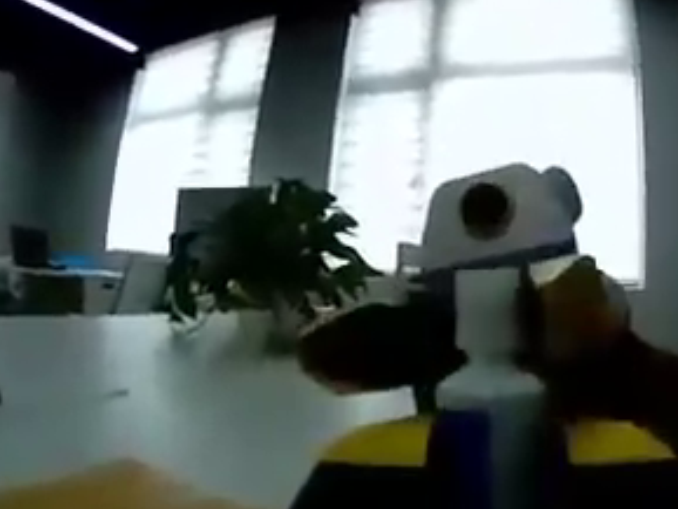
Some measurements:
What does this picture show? A slightly blurry view of an office-like room with bright windows, where a white-and-blue bottle-shaped object is in front of the camera near a white table with a leafy plant.
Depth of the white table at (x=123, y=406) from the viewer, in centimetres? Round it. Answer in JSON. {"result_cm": 54}
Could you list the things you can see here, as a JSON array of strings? ["white table", "leafy green plant", "windows", "ceiling light", "white-and-blue bottle-shaped object", "dark gripper with yellow parts", "white device with a round dark opening", "desk in the background"]
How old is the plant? I can't tell the plant's age from a photo.
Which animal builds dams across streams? The beaver
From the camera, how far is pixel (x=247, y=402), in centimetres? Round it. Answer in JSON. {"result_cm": 64}
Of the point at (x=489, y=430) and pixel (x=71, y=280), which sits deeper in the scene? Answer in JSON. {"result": "pixel (x=71, y=280)"}
